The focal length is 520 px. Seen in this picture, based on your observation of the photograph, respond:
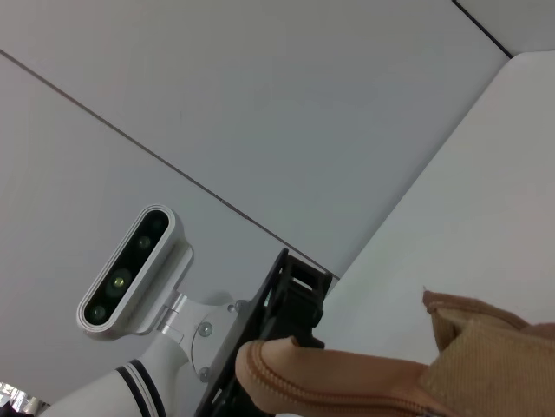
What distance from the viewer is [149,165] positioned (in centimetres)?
69.2

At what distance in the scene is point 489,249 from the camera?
557 mm

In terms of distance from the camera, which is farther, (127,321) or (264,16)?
(264,16)

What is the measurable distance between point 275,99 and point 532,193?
338 millimetres

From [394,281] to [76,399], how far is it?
0.39 metres

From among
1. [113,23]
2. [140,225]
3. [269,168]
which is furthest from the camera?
[269,168]

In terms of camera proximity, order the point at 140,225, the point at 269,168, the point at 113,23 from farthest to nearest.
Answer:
the point at 269,168, the point at 113,23, the point at 140,225

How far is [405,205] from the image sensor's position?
0.75 m

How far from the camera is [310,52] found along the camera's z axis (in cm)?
70.3

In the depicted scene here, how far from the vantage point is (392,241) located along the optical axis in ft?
2.37

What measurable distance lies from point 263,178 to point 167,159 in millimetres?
132

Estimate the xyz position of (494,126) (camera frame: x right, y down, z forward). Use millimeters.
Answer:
(272, -107, 681)

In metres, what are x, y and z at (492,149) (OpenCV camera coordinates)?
(0.258, -0.074, 0.655)

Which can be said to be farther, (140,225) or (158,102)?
(158,102)

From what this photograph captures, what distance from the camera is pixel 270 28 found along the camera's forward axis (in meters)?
0.68

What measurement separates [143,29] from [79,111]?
0.421 ft

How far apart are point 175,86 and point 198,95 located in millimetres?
30

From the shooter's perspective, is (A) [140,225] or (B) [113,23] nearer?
(A) [140,225]

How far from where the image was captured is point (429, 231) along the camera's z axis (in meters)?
0.66

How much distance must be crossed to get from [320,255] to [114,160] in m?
0.32

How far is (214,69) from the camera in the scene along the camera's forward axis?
26.78 inches

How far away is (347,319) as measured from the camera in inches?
27.65

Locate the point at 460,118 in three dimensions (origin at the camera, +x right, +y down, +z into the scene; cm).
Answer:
(25.9, -13.4, 77.4)
